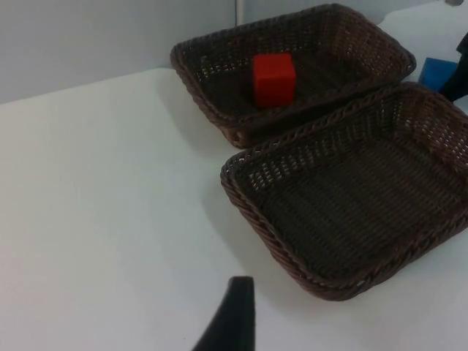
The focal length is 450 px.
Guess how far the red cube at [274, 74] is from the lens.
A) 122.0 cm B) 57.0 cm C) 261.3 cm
B) 57.0 cm
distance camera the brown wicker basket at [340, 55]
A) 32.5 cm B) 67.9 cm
B) 67.9 cm
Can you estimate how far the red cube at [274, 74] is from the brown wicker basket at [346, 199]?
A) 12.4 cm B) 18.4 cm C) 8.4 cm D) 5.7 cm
B) 18.4 cm
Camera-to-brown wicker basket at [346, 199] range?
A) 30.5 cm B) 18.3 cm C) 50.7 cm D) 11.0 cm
C) 50.7 cm
